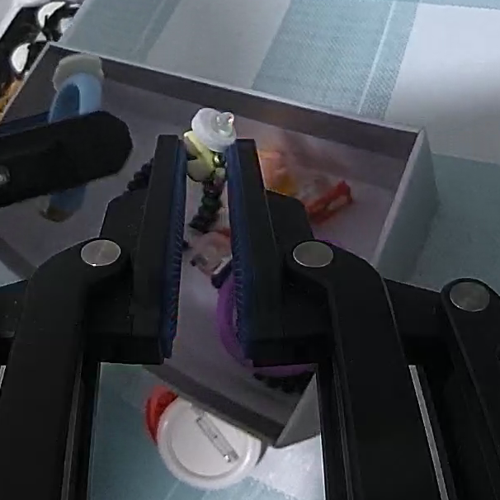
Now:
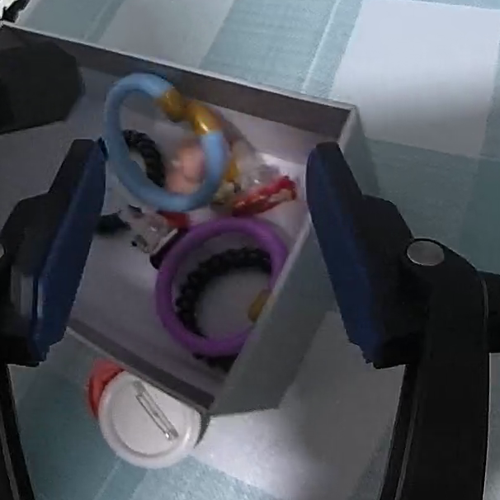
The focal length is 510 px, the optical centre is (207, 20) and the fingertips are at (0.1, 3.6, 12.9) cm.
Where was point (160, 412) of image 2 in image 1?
[219, 435]
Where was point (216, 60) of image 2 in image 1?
[271, 74]
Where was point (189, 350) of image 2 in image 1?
[250, 372]
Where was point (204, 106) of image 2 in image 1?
[263, 128]
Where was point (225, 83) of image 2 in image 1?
[285, 106]
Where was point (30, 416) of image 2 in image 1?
[100, 426]
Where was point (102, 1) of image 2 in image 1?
[149, 14]
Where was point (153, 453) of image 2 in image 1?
[211, 475]
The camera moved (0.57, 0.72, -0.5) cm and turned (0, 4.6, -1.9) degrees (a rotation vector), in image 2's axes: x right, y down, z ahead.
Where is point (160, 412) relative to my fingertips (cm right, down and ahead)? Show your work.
In image 1: (219, 435)
Lens distortion: too large to triangulate
Depth by eye: about 14.2 cm
Right of the camera: about -1.7 cm
Down from the camera: about 14.0 cm
Offset = (right, down, depth) - fingertips = (-1.7, 14.0, 14.2) - (0.1, 3.6, 12.9) = (-1.8, 10.4, 1.3) cm
Between the fingers? no
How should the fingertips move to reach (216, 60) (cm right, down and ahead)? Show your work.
In image 1: (271, 74)
Lens distortion: small
Corrected for the turn = (271, 74) rotated by (0, -4.6, 1.9) degrees = (228, 75)
Disparity in y = 75 - 60 = 15 px
Pixels from centre = 75 - 20 = 55 px
Depth = (focal length * move down - pixels from centre * move ahead) / disparity = (510 * 0.72 - 55 * (-0.5)) / 15 = (367.2 - (-27.5)) / 15 = 394.7 / 15 = 26.3 cm
Right of the camera = (x - centre x) * depth / focal length = (216 - 207) * 26.3 / 510 = 0.5 cm
Down from the camera = (y - centre y) * depth / focal length = (60 - 20) * 26.3 / 510 = 2.1 cm
Offset = (right, down, depth) - fingertips = (0.5, 2.1, 26.3) - (0.1, 3.6, 12.9) = (0.4, -1.5, 13.4) cm
Between the fingers? no
